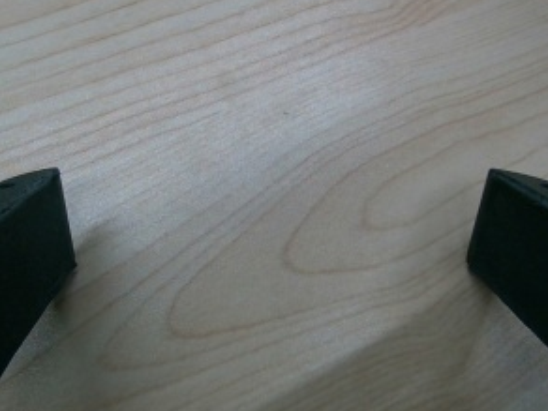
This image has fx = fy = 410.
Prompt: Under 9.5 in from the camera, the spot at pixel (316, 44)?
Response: yes

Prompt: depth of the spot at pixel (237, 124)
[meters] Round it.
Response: 0.11

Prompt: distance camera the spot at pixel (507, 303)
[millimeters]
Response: 80

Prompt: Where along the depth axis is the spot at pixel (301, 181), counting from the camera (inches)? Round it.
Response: 4

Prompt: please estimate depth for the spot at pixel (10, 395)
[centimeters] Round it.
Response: 8

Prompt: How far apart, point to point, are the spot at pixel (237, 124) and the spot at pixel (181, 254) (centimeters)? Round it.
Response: 4

